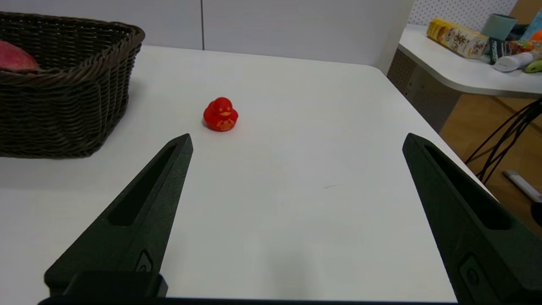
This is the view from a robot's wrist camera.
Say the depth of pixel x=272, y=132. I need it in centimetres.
It's 37.6 cm away.
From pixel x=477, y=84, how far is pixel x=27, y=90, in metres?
Roughly 0.809 m.
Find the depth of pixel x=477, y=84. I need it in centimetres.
Its depth is about 64.3 cm.
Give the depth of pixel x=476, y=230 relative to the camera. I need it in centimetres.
The camera is 7.6 cm from pixel x=476, y=230.
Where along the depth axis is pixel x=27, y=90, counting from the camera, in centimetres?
23.0 cm, roughly.
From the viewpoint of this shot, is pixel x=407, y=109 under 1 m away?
Yes
